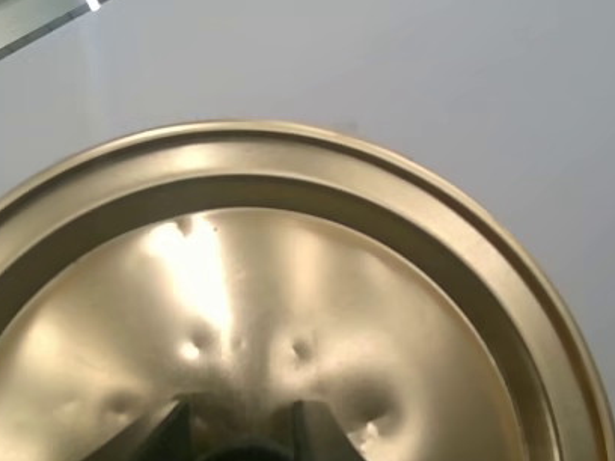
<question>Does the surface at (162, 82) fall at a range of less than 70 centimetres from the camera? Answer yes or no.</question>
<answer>yes</answer>
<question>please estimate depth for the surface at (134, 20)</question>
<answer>34.9 centimetres</answer>
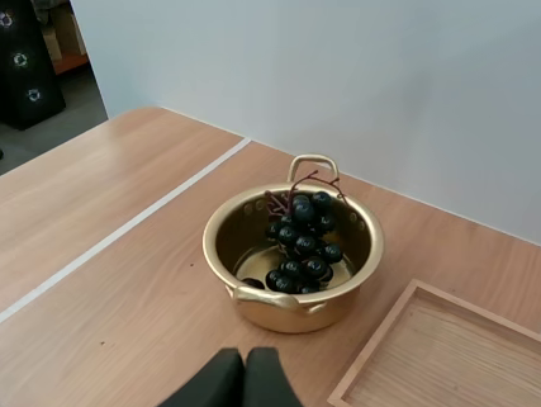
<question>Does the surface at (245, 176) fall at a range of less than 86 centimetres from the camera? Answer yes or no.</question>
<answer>yes</answer>
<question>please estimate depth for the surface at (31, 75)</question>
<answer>233.7 centimetres</answer>
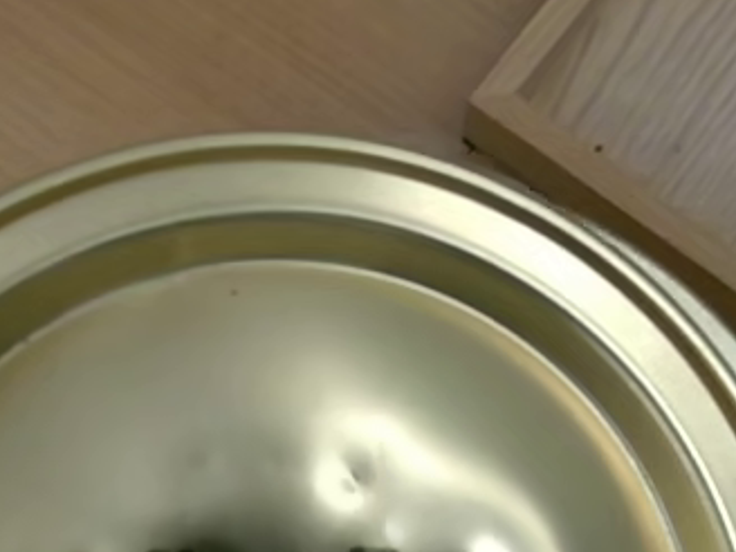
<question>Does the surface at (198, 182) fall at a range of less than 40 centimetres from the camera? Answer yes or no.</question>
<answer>yes</answer>
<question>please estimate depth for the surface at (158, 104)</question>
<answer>24.4 centimetres</answer>
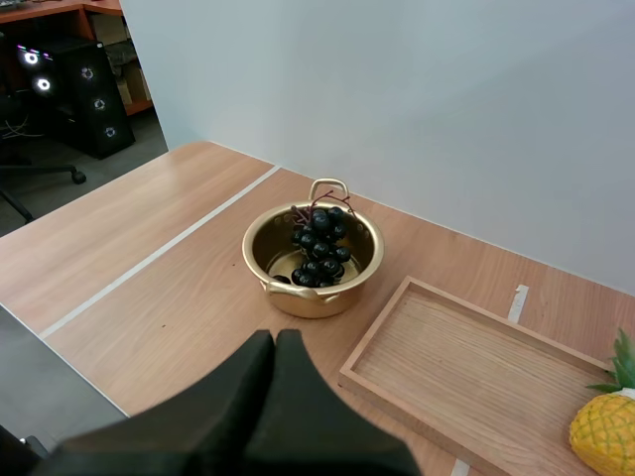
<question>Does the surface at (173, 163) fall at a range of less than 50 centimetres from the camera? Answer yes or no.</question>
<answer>no</answer>
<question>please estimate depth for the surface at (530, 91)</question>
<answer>42.3 centimetres</answer>
